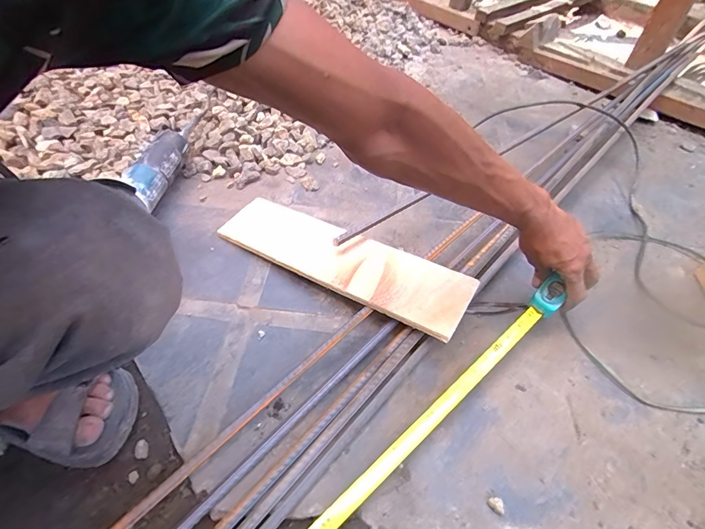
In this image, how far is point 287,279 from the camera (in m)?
0.58

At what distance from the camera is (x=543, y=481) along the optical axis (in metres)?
0.42

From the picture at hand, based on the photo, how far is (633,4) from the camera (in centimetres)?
132.7

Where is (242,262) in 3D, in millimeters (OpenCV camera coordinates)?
(-175, -3, 603)

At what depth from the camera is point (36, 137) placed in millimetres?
734

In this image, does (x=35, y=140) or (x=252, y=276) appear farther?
(x=35, y=140)

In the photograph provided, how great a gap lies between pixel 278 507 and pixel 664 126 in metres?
1.14

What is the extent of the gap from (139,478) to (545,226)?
0.54m

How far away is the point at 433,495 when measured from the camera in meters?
0.40

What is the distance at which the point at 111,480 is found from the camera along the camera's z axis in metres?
0.42

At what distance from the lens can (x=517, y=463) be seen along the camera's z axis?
429mm

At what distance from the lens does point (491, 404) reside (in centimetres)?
47.0

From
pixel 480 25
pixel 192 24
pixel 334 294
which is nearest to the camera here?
pixel 192 24

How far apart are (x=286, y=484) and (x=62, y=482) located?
0.25m

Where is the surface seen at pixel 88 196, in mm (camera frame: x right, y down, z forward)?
(-156, -40, 224)

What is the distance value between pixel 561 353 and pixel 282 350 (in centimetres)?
38.3

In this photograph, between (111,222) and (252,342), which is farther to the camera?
(252,342)

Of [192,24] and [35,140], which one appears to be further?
[35,140]

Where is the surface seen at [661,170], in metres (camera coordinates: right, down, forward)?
(0.676, -0.206, 0.826)

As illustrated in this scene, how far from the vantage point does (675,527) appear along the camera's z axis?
1.284 feet

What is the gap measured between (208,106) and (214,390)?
2.015 feet

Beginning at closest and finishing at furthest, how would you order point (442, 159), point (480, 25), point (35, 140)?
1. point (442, 159)
2. point (35, 140)
3. point (480, 25)

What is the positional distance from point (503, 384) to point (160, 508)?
42.1 centimetres
